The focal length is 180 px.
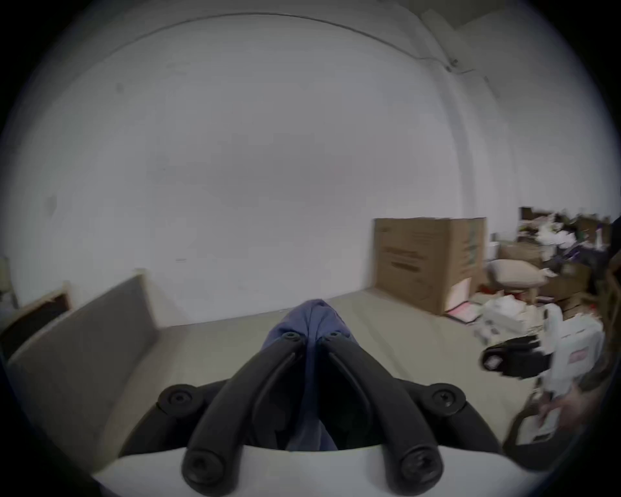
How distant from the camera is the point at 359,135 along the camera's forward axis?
1.12 meters

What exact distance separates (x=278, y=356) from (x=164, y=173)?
1178 mm

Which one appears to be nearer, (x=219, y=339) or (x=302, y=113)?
(x=219, y=339)

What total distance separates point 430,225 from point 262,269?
941mm

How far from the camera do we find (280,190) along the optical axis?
101.1cm

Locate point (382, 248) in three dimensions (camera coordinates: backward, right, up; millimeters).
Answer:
(-1198, 490, 5)

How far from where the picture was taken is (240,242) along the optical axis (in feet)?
3.19

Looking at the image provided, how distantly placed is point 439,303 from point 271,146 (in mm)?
1263

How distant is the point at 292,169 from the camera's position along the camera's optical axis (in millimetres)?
1017

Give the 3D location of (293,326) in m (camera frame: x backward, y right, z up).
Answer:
(-0.109, -0.011, -0.048)

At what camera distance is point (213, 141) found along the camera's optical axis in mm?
845

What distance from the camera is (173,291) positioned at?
0.86m

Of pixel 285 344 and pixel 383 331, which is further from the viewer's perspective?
pixel 383 331

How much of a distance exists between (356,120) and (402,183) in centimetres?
60.1

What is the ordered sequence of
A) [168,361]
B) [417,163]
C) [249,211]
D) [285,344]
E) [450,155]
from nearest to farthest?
1. [285,344]
2. [168,361]
3. [249,211]
4. [417,163]
5. [450,155]

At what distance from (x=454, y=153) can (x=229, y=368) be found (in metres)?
2.69

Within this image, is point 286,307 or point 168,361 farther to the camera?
point 286,307

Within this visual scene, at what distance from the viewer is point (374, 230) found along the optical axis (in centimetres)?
125.2

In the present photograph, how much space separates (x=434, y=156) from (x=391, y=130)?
58.0 centimetres

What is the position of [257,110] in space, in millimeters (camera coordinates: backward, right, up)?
(-894, -329, 856)

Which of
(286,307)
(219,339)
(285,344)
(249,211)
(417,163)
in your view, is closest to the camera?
(285,344)

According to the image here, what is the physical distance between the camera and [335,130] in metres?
1.07

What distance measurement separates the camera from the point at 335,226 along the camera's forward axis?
1149 mm
